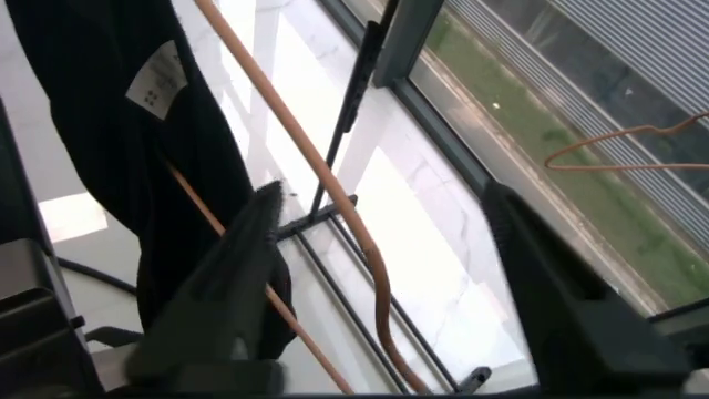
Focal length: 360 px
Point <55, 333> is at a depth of 275mm.
